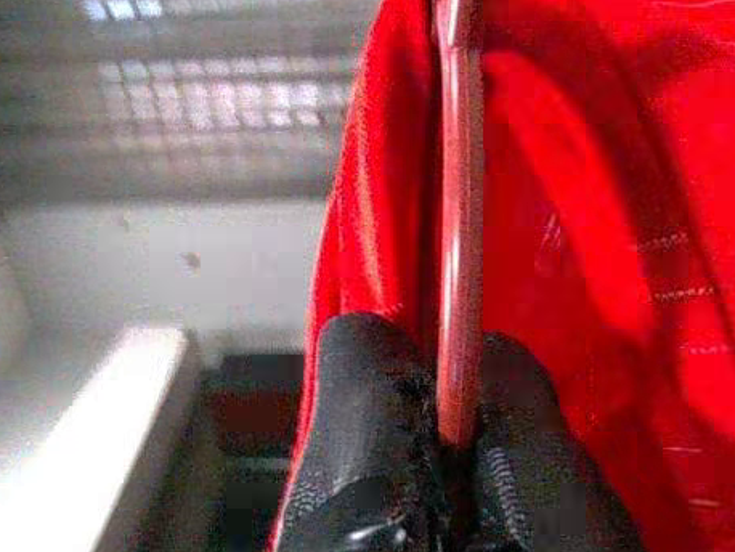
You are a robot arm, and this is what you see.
<question>depth from camera for the spot at pixel <496, 474>
Answer in centimeters.</question>
<answer>6.3</answer>
<question>How far from the camera would you say the spot at pixel <440, 541> is? Answer in centimeters.</question>
<answer>5.9</answer>
<question>The spot at pixel <581, 53> or the spot at pixel <732, 413>: which one is nearer the camera?</question>
<answer>spot at pixel <732, 413></answer>
<question>does the camera sit more than 6 cm from the spot at pixel <713, 61>
True or false?</question>
<answer>true</answer>
<question>Report the depth value at the spot at pixel <716, 241>. Answer in centimeters.</question>
<answer>9.9</answer>
<question>Give the depth of the spot at pixel <519, 61> relative to the camera. Answer in centimeters.</question>
<answer>11.5</answer>
